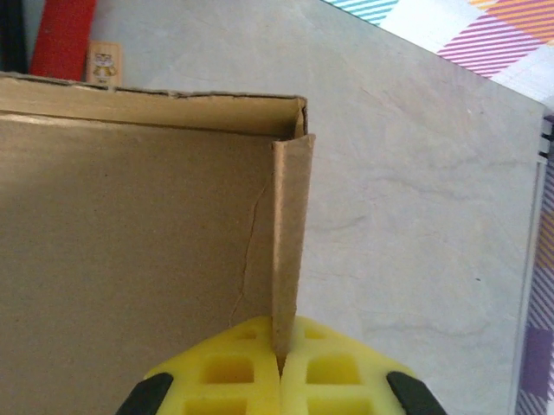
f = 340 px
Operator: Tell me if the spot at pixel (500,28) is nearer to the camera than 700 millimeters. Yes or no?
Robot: Yes
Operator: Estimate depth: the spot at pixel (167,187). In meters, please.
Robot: 0.128 meters from the camera.
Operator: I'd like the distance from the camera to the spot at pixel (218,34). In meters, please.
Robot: 0.374 meters.
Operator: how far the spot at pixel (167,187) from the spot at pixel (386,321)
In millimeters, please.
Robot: My estimate is 332 millimeters.
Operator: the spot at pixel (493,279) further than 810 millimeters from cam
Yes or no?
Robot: No
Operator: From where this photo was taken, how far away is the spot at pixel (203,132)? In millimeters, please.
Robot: About 127 millimeters.
